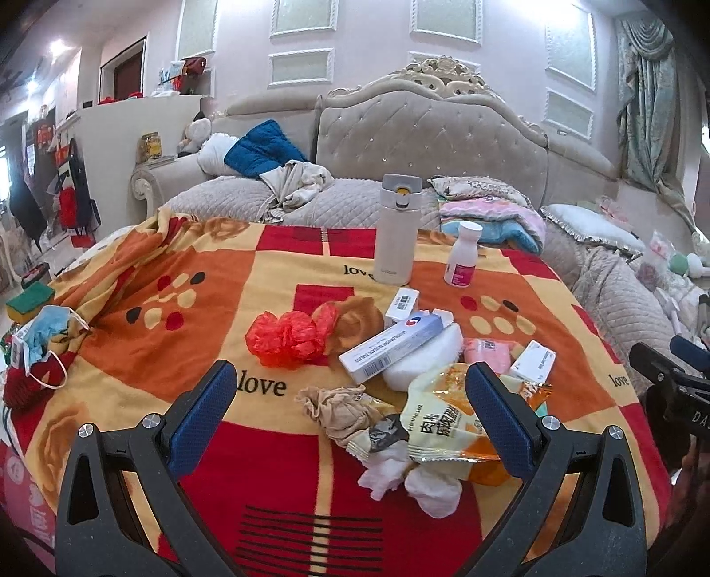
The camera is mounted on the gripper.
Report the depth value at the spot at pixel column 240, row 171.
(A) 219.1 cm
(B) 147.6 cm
(B) 147.6 cm
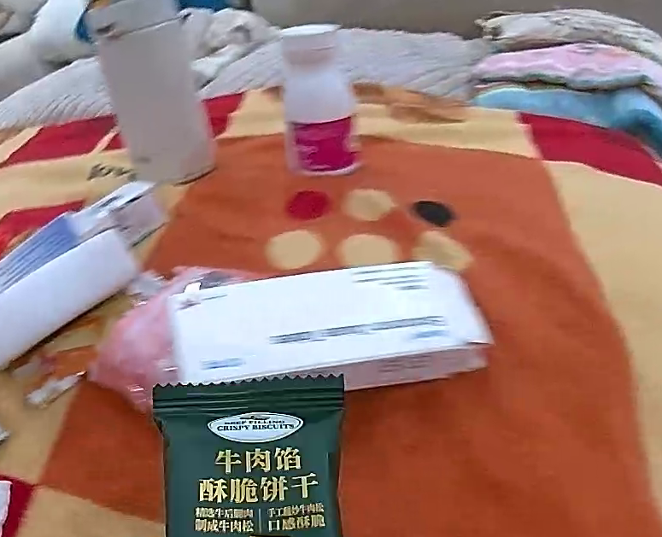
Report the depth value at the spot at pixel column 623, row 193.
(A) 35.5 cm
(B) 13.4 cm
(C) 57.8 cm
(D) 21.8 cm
(A) 35.5 cm
